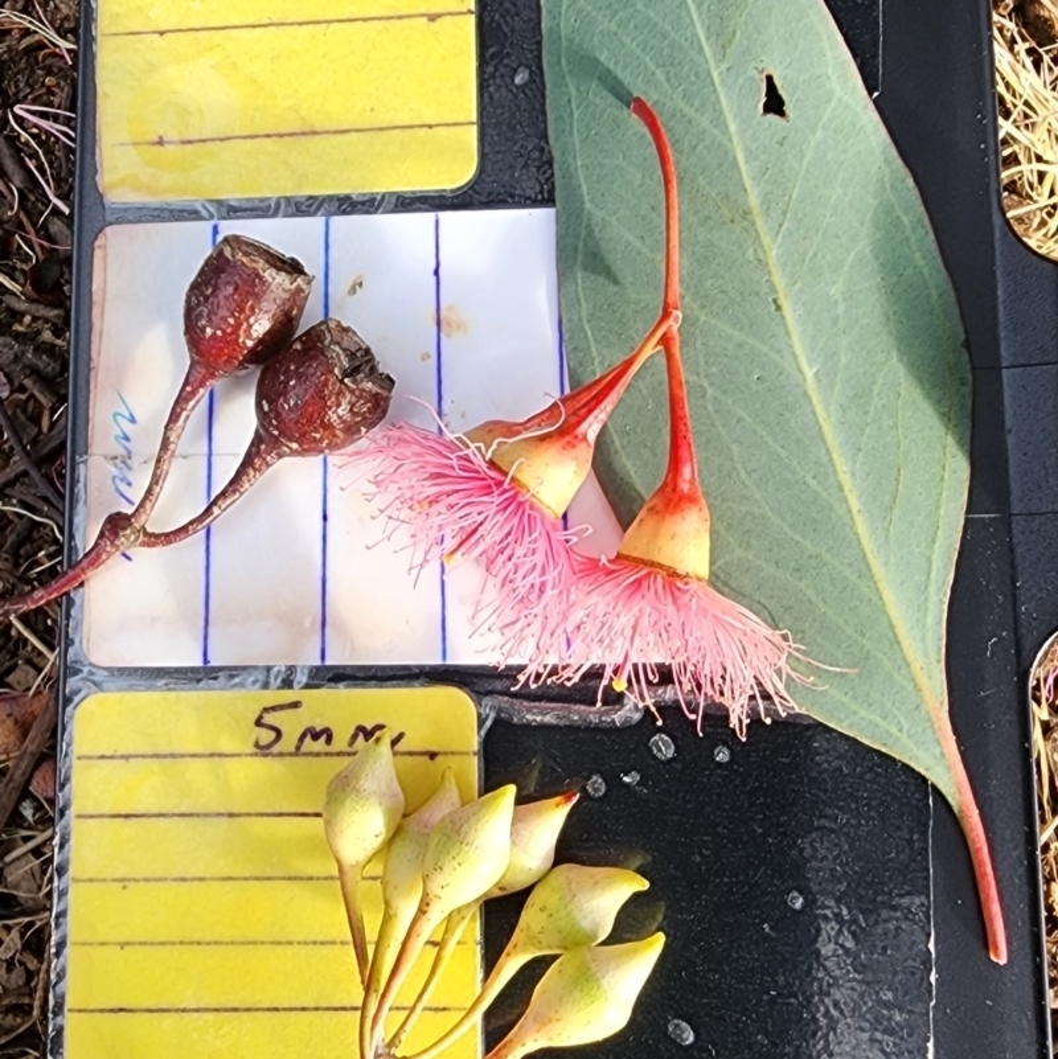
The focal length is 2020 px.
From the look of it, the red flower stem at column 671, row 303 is 6 in from the camera.
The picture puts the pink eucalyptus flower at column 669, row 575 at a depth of 6 in.
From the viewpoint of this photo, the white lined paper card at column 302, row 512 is 7 in away.
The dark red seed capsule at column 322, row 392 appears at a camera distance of 6 in.
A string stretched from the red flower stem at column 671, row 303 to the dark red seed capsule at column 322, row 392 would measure 1 in.
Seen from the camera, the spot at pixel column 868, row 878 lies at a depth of 7 in.
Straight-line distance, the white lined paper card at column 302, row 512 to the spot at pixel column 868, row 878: 2 in.
